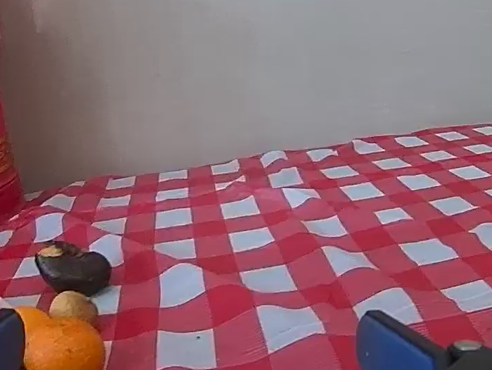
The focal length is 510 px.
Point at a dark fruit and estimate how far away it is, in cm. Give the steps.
Pixel: (73, 267)
Edge pixels: (36, 264), (111, 272)
Span in pixels = √((111 - 36)² + (272 - 264)²) = 75 px
Physical span ≈ 4.9 cm
Depth = focal length · physical span / span in pixels = 510 · 4.9 / 75 = 33.3 cm
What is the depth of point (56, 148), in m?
0.58
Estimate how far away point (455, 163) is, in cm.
46.2
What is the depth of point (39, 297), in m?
0.33
